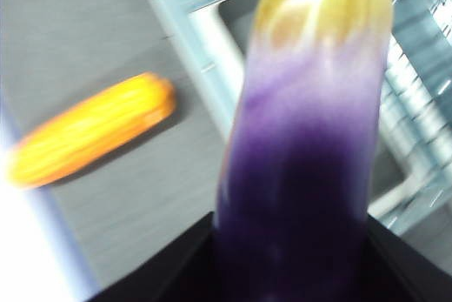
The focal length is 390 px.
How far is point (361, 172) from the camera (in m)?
0.10
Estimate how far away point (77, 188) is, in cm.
33.0
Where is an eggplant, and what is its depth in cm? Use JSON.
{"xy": [289, 219], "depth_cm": 8.9}
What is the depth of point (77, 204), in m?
0.33
